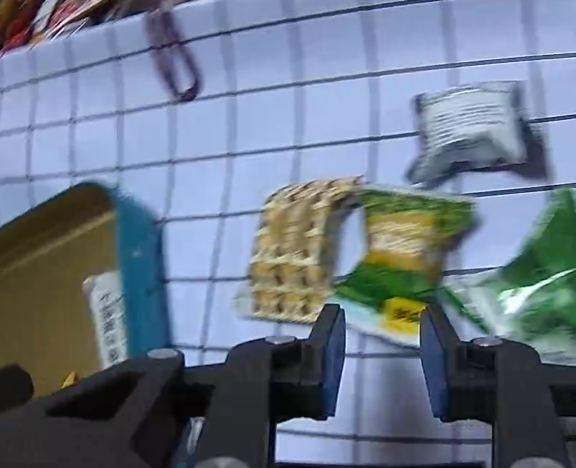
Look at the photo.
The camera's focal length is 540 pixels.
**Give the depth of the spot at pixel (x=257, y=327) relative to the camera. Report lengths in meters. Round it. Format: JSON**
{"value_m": 0.26}

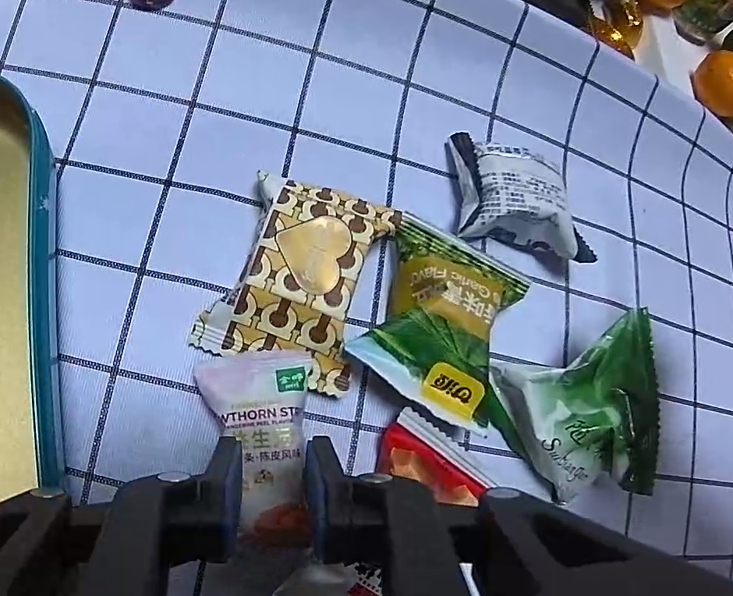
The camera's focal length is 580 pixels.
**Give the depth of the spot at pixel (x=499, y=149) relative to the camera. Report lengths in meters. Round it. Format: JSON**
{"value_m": 0.22}

